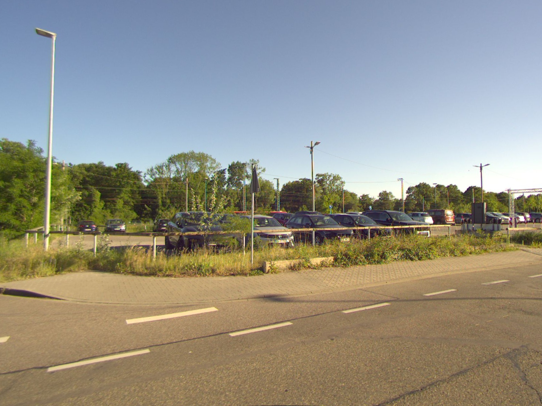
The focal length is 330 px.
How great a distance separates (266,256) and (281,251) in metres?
1.00

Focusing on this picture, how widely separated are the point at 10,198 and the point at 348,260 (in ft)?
62.4

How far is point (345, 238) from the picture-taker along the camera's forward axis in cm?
1258

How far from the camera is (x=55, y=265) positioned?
33.0ft

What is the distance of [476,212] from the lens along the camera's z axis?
20.3 m

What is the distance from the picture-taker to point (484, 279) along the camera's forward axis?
6.92 m

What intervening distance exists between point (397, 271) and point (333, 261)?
2.00 meters

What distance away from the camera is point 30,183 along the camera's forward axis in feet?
61.9

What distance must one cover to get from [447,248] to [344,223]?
13.4 feet

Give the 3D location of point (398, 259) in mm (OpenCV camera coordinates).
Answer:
(3951, 1673, 10097)

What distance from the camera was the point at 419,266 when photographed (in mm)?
9076

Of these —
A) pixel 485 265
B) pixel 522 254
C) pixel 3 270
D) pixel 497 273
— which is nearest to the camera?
pixel 497 273

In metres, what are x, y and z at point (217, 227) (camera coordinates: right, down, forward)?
(-1.79, 0.82, 11.48)

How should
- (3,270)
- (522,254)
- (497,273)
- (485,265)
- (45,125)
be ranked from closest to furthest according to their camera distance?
1. (497,273)
2. (485,265)
3. (3,270)
4. (522,254)
5. (45,125)

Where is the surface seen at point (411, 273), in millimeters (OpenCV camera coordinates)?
(3532, 1693, 8179)

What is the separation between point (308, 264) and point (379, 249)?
276 centimetres

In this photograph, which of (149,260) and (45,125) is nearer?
(149,260)

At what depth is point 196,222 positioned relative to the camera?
34.6 feet

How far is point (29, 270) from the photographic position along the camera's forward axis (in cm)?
961

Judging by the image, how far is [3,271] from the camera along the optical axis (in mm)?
9684

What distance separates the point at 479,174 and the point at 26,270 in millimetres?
53599

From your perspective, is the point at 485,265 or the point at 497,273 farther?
the point at 485,265

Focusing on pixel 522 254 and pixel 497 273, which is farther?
pixel 522 254
